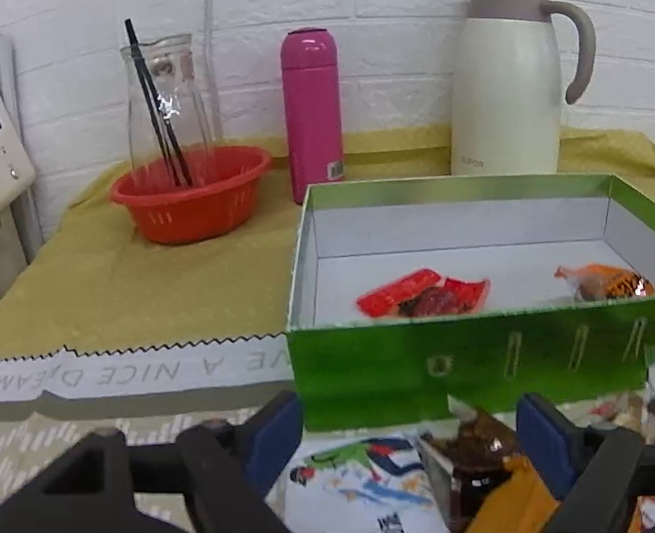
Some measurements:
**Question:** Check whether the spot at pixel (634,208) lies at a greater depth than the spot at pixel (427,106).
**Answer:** No.

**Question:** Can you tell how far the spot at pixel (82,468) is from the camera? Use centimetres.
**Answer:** About 8.2 cm.

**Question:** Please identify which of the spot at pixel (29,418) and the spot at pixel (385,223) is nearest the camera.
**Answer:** The spot at pixel (29,418).

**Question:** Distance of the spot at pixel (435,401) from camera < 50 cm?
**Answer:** Yes.

